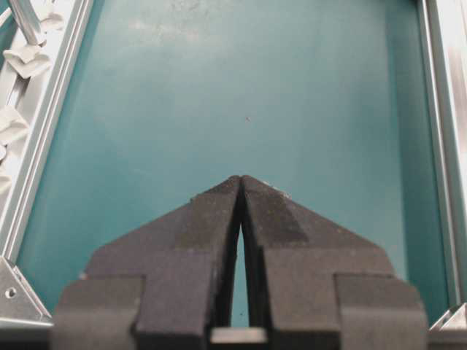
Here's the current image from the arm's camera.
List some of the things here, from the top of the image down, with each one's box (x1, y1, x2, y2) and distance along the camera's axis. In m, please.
- metal rod: [8, 0, 45, 45], 0.257 m
- white plastic clip: [35, 0, 64, 33], 0.288 m
- silver metal rail: [419, 0, 467, 306], 0.316 m
- white plastic clip: [4, 45, 51, 79], 0.271 m

